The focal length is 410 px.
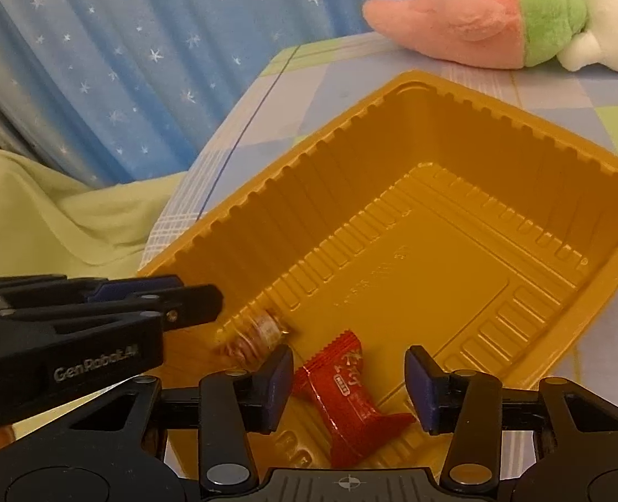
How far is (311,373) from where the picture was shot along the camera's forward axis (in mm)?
213

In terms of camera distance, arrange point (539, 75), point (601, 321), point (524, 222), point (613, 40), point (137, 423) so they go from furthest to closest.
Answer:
point (539, 75)
point (613, 40)
point (524, 222)
point (601, 321)
point (137, 423)

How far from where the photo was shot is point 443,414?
9.0cm

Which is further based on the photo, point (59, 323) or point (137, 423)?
point (59, 323)

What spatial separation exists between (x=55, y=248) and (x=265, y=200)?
1007 millimetres

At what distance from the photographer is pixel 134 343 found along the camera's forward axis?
0.126m

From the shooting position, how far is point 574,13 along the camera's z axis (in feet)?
0.920

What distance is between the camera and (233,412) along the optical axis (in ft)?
0.255

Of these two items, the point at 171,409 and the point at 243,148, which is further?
the point at 243,148

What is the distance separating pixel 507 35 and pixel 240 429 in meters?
0.372

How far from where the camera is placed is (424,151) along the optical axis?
30.4 cm

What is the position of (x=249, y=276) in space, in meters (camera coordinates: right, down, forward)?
(-0.042, 0.018, 0.288)

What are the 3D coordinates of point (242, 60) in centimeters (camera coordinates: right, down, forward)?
(-13.0, -35.1, 70.6)

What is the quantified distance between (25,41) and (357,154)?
3.367 ft

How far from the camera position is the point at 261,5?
1.968 ft

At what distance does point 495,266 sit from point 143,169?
98.2cm

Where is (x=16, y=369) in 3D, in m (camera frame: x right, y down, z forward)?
(-0.077, 0.030, 0.085)

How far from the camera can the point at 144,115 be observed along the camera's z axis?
91.7cm

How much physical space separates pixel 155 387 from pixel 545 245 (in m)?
0.236

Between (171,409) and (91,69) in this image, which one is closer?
(171,409)

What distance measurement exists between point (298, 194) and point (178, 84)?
611 mm

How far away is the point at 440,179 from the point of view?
0.296 meters

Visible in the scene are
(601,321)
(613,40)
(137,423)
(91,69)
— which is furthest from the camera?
(91,69)
